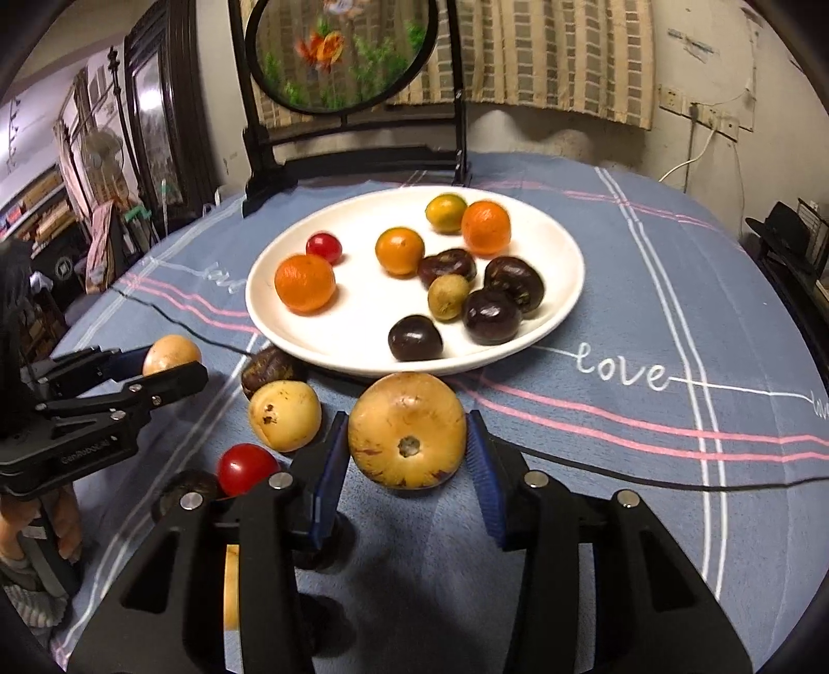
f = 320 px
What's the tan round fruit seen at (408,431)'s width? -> 4.2cm
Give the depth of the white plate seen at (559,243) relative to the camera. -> 22.6cm
